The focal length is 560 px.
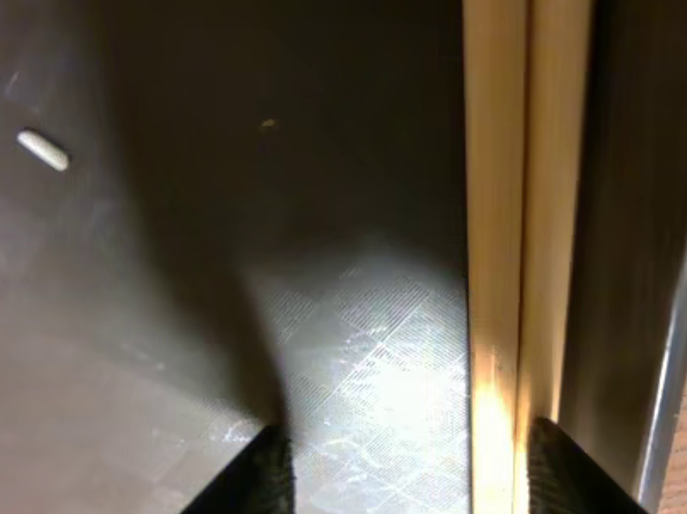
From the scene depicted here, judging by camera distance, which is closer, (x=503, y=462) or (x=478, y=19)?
(x=478, y=19)

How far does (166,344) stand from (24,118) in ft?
0.13

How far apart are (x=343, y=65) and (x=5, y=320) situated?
0.223ft

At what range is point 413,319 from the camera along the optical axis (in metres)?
0.09

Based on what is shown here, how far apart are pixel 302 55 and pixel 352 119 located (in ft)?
0.04

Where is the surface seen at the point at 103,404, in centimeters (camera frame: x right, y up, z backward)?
(-4.2, -2.6, -10.3)

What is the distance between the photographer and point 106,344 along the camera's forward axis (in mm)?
97

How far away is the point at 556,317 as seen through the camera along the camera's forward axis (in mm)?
89

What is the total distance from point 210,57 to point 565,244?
0.190 ft

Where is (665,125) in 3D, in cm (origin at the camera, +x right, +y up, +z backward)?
(4.7, 1.9, -7.5)

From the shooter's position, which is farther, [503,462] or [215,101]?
[503,462]

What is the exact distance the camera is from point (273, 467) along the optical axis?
0.293ft

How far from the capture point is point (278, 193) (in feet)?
0.28

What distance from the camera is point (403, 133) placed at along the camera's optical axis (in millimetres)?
79

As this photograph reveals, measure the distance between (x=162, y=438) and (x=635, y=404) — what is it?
0.286ft

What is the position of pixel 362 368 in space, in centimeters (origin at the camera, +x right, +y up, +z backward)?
(0.4, -1.9, -9.6)

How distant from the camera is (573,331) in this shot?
0.298ft

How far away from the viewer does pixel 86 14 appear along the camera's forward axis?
2.93 inches

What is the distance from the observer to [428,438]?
0.10m

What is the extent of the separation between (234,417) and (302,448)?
0.01m

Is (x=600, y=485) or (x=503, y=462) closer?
(x=600, y=485)
